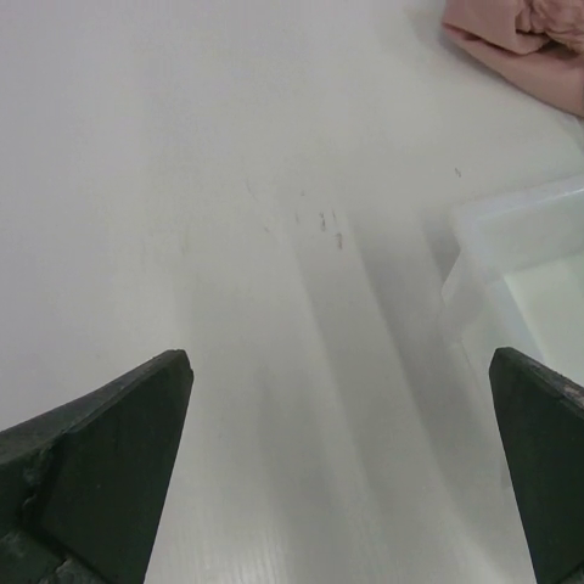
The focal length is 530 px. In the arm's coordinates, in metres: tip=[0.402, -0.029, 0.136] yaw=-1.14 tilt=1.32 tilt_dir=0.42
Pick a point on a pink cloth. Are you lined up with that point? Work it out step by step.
Pink cloth: at (522, 35)
Spot straight below the gripper: (339, 435)
Offset right in the image ≈ 0.119 m
Offset up in the image ≈ 0.245 m
Image right, in the arm's axes = (cos(yaw), sin(yaw)) = (cos(-1.14), sin(-1.14)) = (0.418, -0.909)
Image up, in the arm's axes = (-sin(yaw), cos(yaw)) = (0.909, 0.418)
Move = offset right × image right + offset up × image up = 0.119 × (0.418, -0.909) + 0.245 × (0.909, 0.418) = (0.272, -0.006) m
Target = tip + move = (0.402, -0.029) + (0.272, -0.006) = (0.674, -0.035) m
Distance to move = √(0.272² + (-0.006)²) = 0.272 m
Lined up (within 0.02 m)? 0.272 ≥ 0.02, so no
